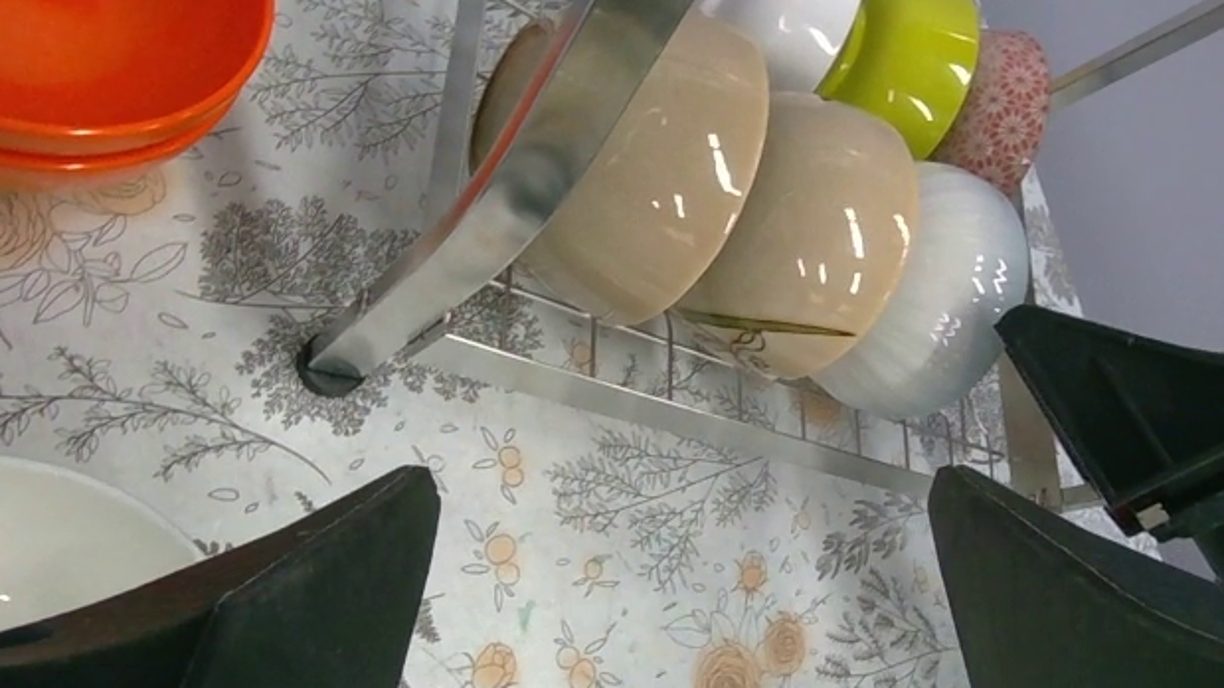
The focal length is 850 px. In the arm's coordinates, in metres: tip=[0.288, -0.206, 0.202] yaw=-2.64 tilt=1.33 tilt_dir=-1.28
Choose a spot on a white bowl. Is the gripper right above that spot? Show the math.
White bowl: at (0, 540)
Spot straight below the gripper: (328, 581)
Offset right in the picture ≈ -0.089 m
Offset up in the picture ≈ -0.002 m
Picture right, in the arm's axes = (cos(yaw), sin(yaw)) = (cos(-2.64), sin(-2.64)) = (-0.877, -0.481)
Picture up, in the arm's axes = (-sin(yaw), cos(yaw)) = (0.481, -0.877)
Move = offset right * picture right + offset up * picture up = -0.089 * (-0.877, -0.481) + (-0.002) * (0.481, -0.877) = (0.077, 0.045) m
New position = tip + move = (0.288, -0.206) + (0.077, 0.045) = (0.365, -0.161) m
Length of the move = sqrt(0.077^2 + 0.045^2) = 0.089 m
Lined up (within 0.02 m)? 0.089 >= 0.02, so no
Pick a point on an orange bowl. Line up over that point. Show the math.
Orange bowl: at (70, 2)
Spot straight below the gripper: (328, 581)
Offset right in the picture ≈ -0.110 m
Offset up in the picture ≈ 0.145 m
Picture right, in the arm's axes = (cos(yaw), sin(yaw)) = (cos(-2.64), sin(-2.64)) = (-0.877, -0.481)
Picture up, in the arm's axes = (-sin(yaw), cos(yaw)) = (0.481, -0.877)
Move = offset right * picture right + offset up * picture up = -0.110 * (-0.877, -0.481) + 0.145 * (0.481, -0.877) = (0.166, -0.074) m
New position = tip + move = (0.288, -0.206) + (0.166, -0.074) = (0.454, -0.280) m
Length of the move = sqrt(0.166^2 + (-0.074)^2) = 0.182 m
Lined up before moving (within 0.02 m)? 0.182 >= 0.02, so no
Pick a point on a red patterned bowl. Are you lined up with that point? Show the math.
Red patterned bowl: at (989, 145)
Spot straight below the gripper: (328, 581)
Offset right in the picture ≈ 0.248 m
Offset up in the picture ≈ 0.222 m
Picture right, in the arm's axes = (cos(yaw), sin(yaw)) = (cos(-2.64), sin(-2.64)) = (-0.877, -0.481)
Picture up, in the arm's axes = (-sin(yaw), cos(yaw)) = (0.481, -0.877)
Move = offset right * picture right + offset up * picture up = 0.248 * (-0.877, -0.481) + 0.222 * (0.481, -0.877) = (-0.111, -0.314) m
New position = tip + move = (0.288, -0.206) + (-0.111, -0.314) = (0.177, -0.520) m
Length of the move = sqrt((-0.111)^2 + (-0.314)^2) = 0.333 m
Lined up (within 0.02 m)? 0.333 >= 0.02, so no
